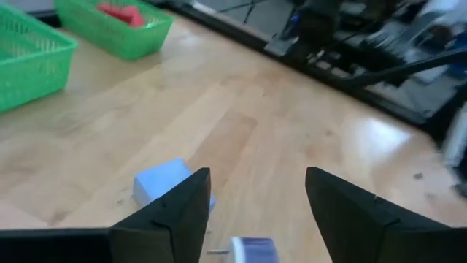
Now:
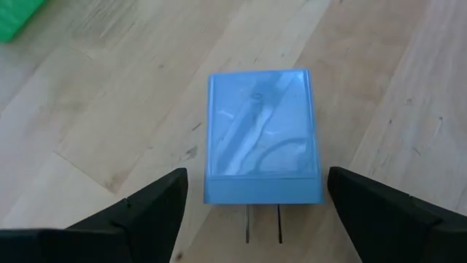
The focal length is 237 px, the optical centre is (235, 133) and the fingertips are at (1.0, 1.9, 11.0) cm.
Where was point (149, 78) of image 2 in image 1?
[94, 161]
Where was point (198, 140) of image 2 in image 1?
[124, 196]
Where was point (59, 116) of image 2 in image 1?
[13, 174]
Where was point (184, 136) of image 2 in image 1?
[114, 194]
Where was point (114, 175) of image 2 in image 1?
[56, 214]
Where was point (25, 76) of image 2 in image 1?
out of view
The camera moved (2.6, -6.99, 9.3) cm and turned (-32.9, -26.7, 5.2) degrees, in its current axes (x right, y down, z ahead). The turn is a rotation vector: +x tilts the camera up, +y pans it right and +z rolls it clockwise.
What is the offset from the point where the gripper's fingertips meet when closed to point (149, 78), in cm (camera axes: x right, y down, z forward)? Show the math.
In image 1: (94, 161)
Lens distortion: small
Corrected for the turn = (94, 161) rotated by (32.9, 26.7, -5.2) degrees = (211, 28)
Parallax in x = 211 - 149 = 62 px
Pixels from centre = 211 - 235 = -24 px
Depth = (focal length * move right - pixels from centre * move ahead) / parallax = (237 * 2.6 - (-24) * 9.3) / 62 = (616.2 - (-223.2)) / 62 = 839.4 / 62 = 13.5 cm
Right of the camera = (x - centre x) * depth / focal length = (149 - 235) * 13.5 / 237 = -4.9 cm
Down from the camera = (y - centre y) * depth / focal length = (78 - 133) * 13.5 / 237 = -3.1 cm
Offset = (right, down, depth) - fingertips = (-4.9, -3.1, 13.5) - (1.0, 1.9, 11.0) = (-5.9, -5.0, 2.5) cm
Between the fingers? no
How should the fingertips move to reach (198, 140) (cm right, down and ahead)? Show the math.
In image 1: (124, 196)
Lens distortion: small
Corrected for the turn = (124, 196) rotated by (32.9, 26.7, -5.2) degrees = (243, 58)
Parallax in y = 58 - 140 = -82 px
Pixels from centre = 58 - 133 = -75 px
Depth = (focal length * move down - pixels from centre * move ahead) / parallax = (237 * (-6.99) - (-75) * 9.3) / (-82) = (-1656.63 - (-697.5)) / (-82) = -959.13 / (-82) = 11.7 cm
Right of the camera = (x - centre x) * depth / focal length = (198 - 235) * 11.7 / 237 = -1.8 cm
Down from the camera = (y - centre y) * depth / focal length = (140 - 133) * 11.7 / 237 = 0.3 cm
Offset = (right, down, depth) - fingertips = (-1.8, 0.3, 11.7) - (1.0, 1.9, 11.0) = (-2.8, -1.6, 0.7) cm
Between the fingers? maybe
